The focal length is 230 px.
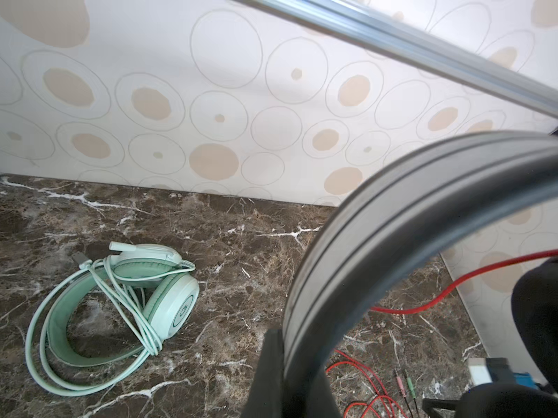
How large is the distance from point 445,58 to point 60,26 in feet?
1.75

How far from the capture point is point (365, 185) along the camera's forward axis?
0.07 meters

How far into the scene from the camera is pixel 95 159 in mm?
485

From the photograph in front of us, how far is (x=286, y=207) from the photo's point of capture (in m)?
0.65

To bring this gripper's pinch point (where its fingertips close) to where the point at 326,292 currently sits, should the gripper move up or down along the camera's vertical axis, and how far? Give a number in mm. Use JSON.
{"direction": "up", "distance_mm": 32}

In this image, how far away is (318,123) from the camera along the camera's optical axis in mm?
473

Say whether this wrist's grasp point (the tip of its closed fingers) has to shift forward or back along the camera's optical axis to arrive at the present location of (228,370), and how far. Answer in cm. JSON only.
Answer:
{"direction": "forward", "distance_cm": 32.3}

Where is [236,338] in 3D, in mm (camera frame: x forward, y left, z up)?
(447, 78, -230)

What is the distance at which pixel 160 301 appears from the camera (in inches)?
14.01

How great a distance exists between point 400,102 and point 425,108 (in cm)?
6.3

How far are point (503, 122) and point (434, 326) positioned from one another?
483 mm

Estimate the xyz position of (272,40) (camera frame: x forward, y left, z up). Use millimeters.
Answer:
(343, 9, 230)

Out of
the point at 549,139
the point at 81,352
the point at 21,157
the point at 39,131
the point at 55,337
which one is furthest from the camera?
the point at 21,157

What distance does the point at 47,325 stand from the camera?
1.129 feet

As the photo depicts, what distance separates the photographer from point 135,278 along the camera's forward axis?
1.244 feet

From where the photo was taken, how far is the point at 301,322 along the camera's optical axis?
6.4 cm

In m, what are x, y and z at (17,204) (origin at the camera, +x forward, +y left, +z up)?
(0.457, 0.488, 0.007)

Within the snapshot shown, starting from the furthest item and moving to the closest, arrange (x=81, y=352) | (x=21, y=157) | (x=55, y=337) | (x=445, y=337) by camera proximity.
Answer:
1. (x=445, y=337)
2. (x=21, y=157)
3. (x=81, y=352)
4. (x=55, y=337)

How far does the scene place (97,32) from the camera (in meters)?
0.32

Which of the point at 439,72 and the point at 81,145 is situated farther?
the point at 81,145

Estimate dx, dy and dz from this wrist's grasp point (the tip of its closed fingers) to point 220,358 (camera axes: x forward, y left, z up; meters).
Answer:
(0.330, 0.106, -0.200)

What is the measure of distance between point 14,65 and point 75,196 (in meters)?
0.23

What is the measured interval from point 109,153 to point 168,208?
0.15m

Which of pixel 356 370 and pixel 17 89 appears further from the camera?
pixel 356 370

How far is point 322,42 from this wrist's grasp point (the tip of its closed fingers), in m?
0.39

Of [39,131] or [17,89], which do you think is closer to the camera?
[17,89]

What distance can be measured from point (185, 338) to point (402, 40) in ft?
1.85
